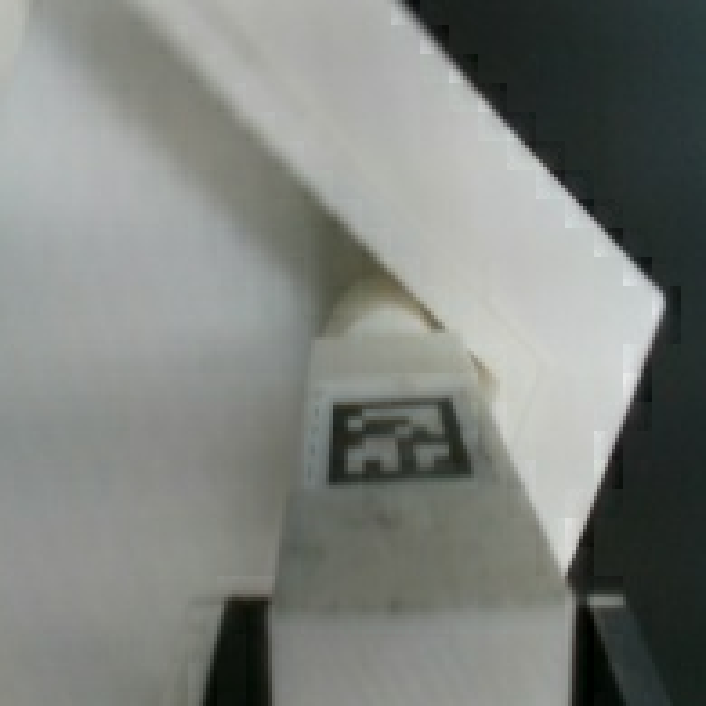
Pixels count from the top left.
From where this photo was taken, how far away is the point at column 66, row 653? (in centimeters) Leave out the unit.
16.3
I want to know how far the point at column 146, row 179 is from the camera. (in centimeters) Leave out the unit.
14.6
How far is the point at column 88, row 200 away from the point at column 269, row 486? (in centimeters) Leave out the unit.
6.2
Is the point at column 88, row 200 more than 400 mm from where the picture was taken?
no
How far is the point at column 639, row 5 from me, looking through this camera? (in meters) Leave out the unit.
0.143
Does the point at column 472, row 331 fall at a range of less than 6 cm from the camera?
no
